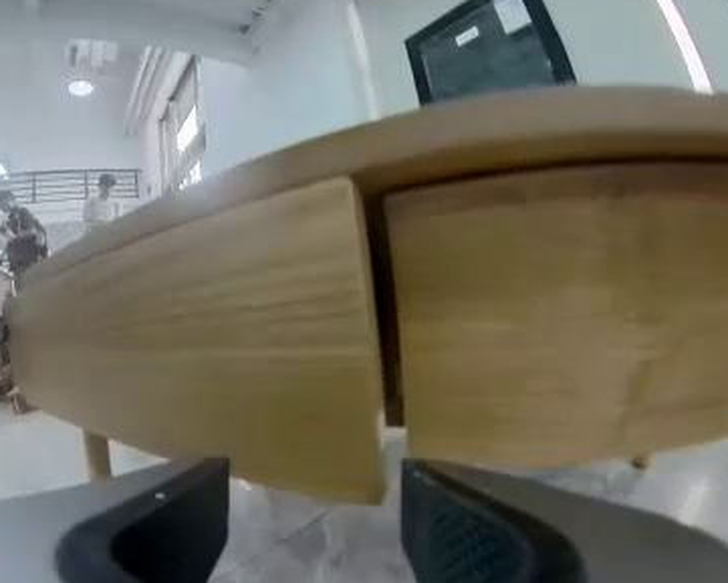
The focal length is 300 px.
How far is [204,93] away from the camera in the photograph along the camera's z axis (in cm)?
332.0

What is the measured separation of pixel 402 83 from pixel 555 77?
5.123ft

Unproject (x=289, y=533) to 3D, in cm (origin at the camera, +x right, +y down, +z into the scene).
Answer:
(-10.7, 38.8, 39.1)

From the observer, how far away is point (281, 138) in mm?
2365

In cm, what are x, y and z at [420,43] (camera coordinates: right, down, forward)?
(17.8, -68.5, 72.1)

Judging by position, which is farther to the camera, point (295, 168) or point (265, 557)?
point (265, 557)

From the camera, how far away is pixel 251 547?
14.02 inches

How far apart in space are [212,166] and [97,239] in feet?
12.94

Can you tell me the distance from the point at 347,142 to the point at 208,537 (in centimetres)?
13.1

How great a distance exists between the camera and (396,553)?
359 millimetres

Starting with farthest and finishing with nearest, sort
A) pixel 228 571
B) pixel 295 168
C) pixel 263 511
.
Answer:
pixel 263 511
pixel 228 571
pixel 295 168

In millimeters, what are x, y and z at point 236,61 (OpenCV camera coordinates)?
(-1177, -2334, 2459)

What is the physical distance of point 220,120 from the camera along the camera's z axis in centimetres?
306.8

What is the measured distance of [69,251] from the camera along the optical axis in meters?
0.14

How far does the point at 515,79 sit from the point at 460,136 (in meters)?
0.73

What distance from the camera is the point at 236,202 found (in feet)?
0.36

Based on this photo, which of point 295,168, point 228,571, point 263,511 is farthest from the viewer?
point 263,511

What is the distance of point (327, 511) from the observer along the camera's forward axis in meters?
0.45

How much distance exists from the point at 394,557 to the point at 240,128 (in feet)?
11.43

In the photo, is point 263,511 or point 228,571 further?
point 263,511

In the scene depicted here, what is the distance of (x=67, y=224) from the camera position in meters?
4.47

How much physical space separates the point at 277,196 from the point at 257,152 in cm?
300.0
